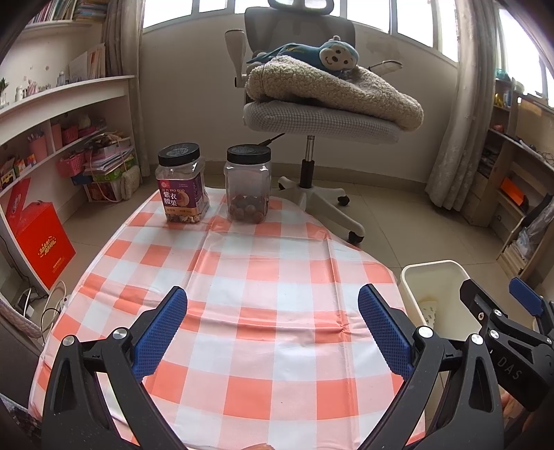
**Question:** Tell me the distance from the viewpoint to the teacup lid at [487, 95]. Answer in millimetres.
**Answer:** Not in this picture

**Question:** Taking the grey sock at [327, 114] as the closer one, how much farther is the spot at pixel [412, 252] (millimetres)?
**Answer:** Not found

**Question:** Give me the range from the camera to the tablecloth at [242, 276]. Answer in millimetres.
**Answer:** 358 mm

